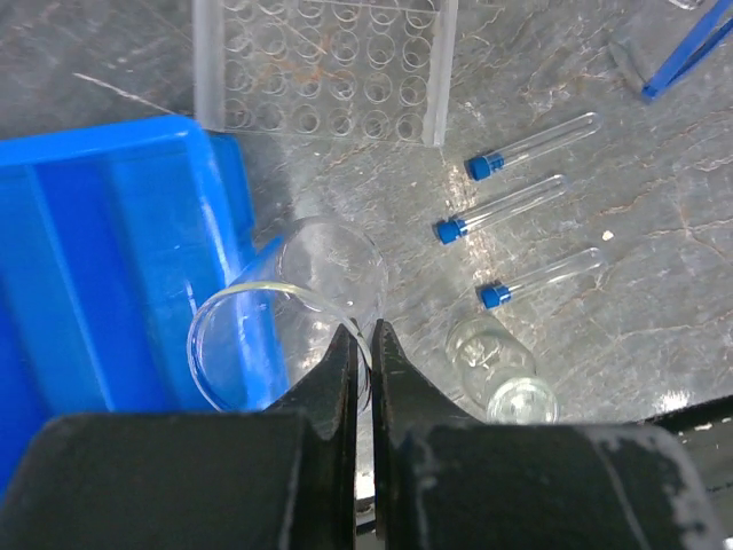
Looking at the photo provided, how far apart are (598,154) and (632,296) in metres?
0.103

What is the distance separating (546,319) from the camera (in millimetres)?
313

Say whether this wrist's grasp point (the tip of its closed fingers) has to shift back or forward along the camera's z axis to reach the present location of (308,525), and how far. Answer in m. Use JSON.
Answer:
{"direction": "back", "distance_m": 0.105}

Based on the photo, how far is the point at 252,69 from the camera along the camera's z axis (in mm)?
258

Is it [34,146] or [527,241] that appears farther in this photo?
[527,241]

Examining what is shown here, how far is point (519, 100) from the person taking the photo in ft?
0.900

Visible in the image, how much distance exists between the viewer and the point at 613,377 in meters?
0.329

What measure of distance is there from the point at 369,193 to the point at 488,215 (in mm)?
79

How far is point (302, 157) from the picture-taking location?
0.275m

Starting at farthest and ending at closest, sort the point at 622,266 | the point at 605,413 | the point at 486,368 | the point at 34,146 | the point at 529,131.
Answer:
the point at 605,413 > the point at 622,266 > the point at 529,131 > the point at 486,368 > the point at 34,146

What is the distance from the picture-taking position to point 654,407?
338 mm

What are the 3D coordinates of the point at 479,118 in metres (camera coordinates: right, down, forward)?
(0.066, -0.098, 0.276)

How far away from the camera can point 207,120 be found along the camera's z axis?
0.775 feet

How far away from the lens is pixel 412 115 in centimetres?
27.1

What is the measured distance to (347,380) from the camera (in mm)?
95

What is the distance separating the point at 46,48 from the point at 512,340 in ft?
1.066

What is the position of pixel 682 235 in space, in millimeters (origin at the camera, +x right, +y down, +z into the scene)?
(211, -28, 303)

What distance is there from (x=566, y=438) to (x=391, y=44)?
271mm

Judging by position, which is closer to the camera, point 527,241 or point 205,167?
point 205,167

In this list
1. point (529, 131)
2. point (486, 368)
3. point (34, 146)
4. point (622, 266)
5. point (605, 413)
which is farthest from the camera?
point (605, 413)

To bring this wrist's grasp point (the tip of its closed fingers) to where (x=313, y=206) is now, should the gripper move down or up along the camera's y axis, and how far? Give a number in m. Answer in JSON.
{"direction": "up", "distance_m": 0.063}

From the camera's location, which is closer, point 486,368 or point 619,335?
point 486,368

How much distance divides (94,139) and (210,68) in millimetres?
84

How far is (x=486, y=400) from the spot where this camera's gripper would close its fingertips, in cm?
11.3

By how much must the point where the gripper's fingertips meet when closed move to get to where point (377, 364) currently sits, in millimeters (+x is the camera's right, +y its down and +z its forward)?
(3, 2, -44)

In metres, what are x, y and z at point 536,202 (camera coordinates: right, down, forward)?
(0.106, -0.048, 0.290)

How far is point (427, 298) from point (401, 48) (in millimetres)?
155
